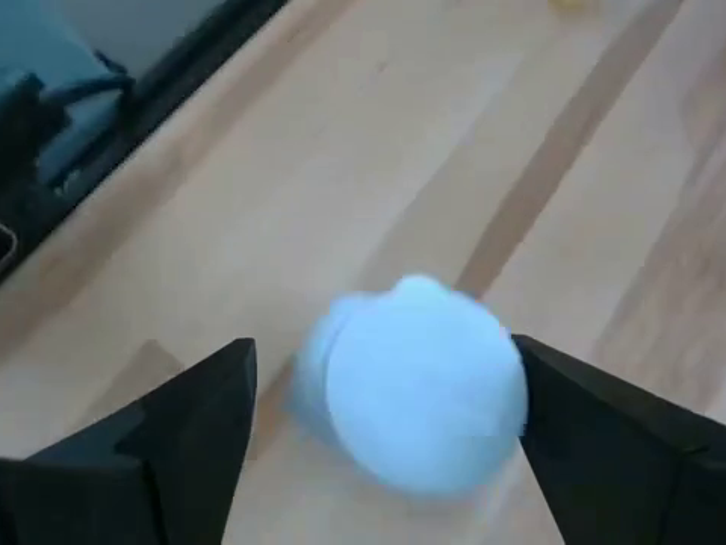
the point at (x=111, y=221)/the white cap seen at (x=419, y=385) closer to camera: the white cap seen at (x=419, y=385)
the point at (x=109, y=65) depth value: 19.4cm
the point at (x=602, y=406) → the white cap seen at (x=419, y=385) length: 3.0cm
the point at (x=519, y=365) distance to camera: 9.5cm
